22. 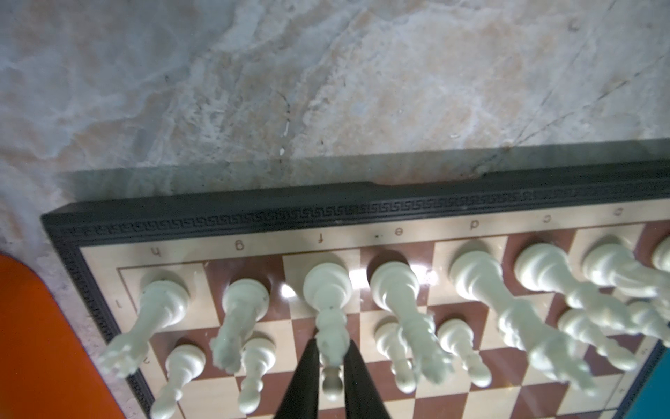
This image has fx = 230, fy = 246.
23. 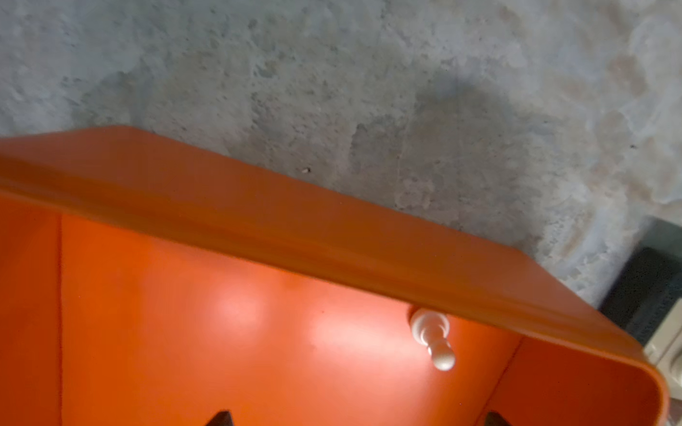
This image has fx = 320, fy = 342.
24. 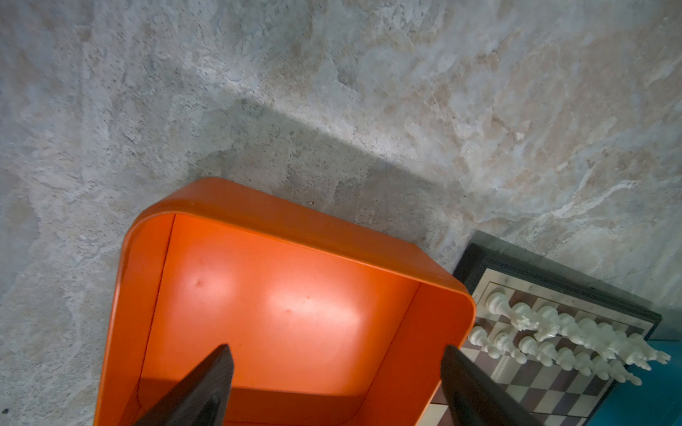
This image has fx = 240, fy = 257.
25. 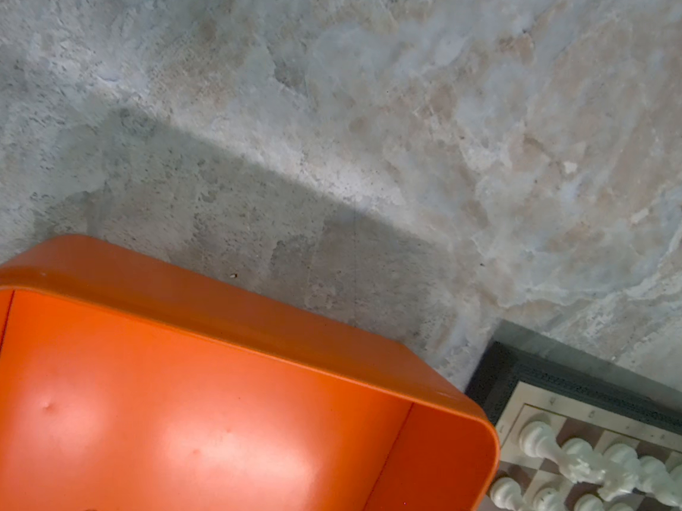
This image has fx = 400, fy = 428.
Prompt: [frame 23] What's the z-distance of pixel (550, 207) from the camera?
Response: ~12.2 cm.

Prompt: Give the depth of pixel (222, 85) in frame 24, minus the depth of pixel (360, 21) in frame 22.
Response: 5.3 cm.

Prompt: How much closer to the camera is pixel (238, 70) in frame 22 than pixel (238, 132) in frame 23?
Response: 3.1 cm.

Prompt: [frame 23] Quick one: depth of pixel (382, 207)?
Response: ~11.7 cm.

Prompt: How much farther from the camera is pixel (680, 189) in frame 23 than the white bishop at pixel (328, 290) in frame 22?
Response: 3.3 cm.

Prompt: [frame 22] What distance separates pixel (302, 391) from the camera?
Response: ~6.7 cm.

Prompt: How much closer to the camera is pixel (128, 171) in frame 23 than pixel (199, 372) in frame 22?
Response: 3.0 cm.

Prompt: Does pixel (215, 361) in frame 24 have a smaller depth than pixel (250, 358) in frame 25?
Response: Yes.

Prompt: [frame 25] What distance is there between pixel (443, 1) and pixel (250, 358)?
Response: ~15.4 cm.

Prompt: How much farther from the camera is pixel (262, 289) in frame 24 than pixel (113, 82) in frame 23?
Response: 6.2 cm.

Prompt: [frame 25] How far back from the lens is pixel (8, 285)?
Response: ~8.5 cm.

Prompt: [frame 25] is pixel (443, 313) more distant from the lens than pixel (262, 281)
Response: Yes.

